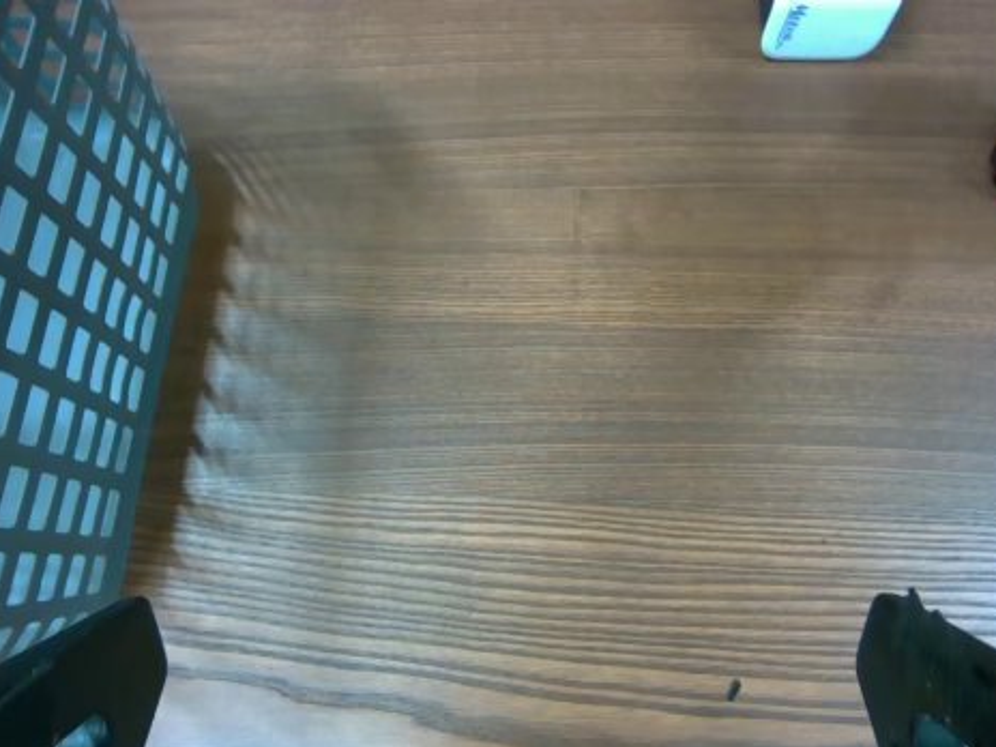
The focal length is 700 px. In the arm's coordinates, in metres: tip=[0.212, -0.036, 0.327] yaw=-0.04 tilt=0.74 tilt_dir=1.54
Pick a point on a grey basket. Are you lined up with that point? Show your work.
Grey basket: pixel (13, 202)
Spot straight below the gripper: (517, 601)
Error right in the image ~ -0.207 m
Error up in the image ~ 0.157 m
Image right, in the arm's axes = (cos(yaw), sin(yaw)) = (cos(-0.04), sin(-0.04)) = (0.999, -0.040)
Image up, in the arm's axes = (-sin(yaw), cos(yaw)) = (0.040, 0.999)
Move = error right * image right + error up * image up = -0.207 * (0.999, -0.040) + 0.157 * (0.040, 0.999) = (-0.201, 0.165) m
Target = tip + move = (0.212, -0.036) + (-0.201, 0.165) = (0.011, 0.129) m
Length of the move = sqrt((-0.201)**2 + 0.165**2) = 0.260 m
Lined up (within 0.02 m)? 0.260 >= 0.02, so no
